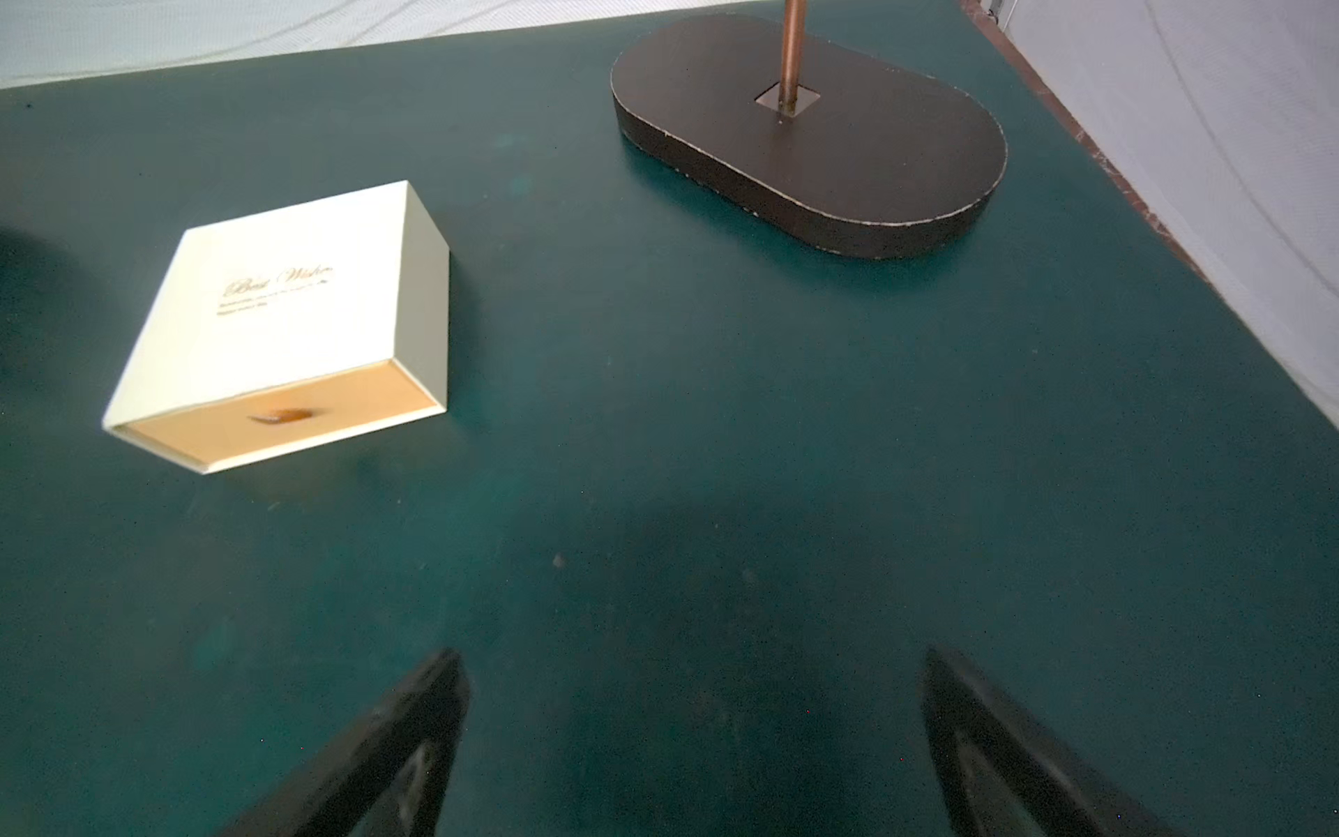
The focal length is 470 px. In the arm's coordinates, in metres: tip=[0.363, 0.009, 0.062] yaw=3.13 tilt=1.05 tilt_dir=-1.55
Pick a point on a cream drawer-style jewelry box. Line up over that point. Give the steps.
Cream drawer-style jewelry box: at (290, 347)
Spot straight below the gripper: (698, 705)
Gap right in the picture ≈ -0.144 m
Gap up in the picture ≈ 0.100 m
Picture right, in the arm's axes = (cos(yaw), sin(yaw)) = (cos(3.13), sin(3.13)) = (-1.000, 0.012)
Picture up, in the arm's axes = (-sin(yaw), cos(yaw)) = (-0.012, -1.000)
Move = gap right × picture right + gap up × picture up = -0.144 × (-1.000, 0.012) + 0.100 × (-0.012, -1.000) = (0.143, -0.102) m
Target = tip + move = (0.363, 0.009) + (0.143, -0.102) = (0.506, -0.093) m
Distance to move = √(0.143² + (-0.102)²) = 0.176 m
Lined up before moving (within 0.02 m)? 0.176 ≥ 0.02, so no
